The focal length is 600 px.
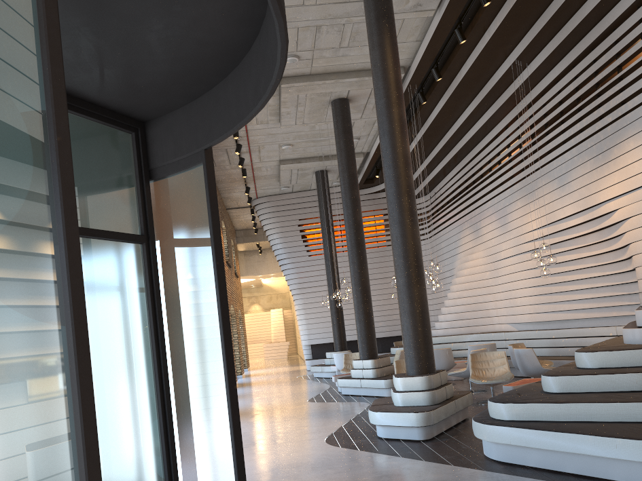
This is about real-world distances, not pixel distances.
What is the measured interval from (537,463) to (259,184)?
49.4 feet

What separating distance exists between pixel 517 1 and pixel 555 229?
4048 millimetres

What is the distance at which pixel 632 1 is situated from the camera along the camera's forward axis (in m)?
8.33

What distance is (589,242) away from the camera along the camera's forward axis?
10284 millimetres

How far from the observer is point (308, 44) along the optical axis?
10.4 meters

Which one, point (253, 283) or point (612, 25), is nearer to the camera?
point (612, 25)

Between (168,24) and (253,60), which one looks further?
(253,60)

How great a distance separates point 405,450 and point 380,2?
18.3 feet

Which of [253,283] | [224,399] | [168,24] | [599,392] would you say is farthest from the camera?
[253,283]

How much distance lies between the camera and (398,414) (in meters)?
6.86

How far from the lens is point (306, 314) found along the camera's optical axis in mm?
20615

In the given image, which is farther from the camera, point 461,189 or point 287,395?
point 461,189

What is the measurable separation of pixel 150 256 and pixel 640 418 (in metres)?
4.08

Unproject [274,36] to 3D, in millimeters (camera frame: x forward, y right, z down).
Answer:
(2397, -182, -779)

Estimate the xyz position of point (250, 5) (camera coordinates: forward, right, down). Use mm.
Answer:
(2475, -281, -926)

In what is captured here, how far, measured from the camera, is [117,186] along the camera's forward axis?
10.8 feet

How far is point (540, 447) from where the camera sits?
4.98 meters

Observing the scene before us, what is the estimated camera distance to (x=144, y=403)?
3171 mm

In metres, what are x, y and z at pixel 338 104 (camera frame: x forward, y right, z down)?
(12.47, 0.35, -2.72)

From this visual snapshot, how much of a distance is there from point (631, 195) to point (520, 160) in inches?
148

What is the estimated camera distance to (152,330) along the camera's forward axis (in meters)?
3.32

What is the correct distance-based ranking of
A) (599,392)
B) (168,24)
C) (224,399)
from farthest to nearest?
(599,392), (224,399), (168,24)

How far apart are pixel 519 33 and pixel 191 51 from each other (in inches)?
336
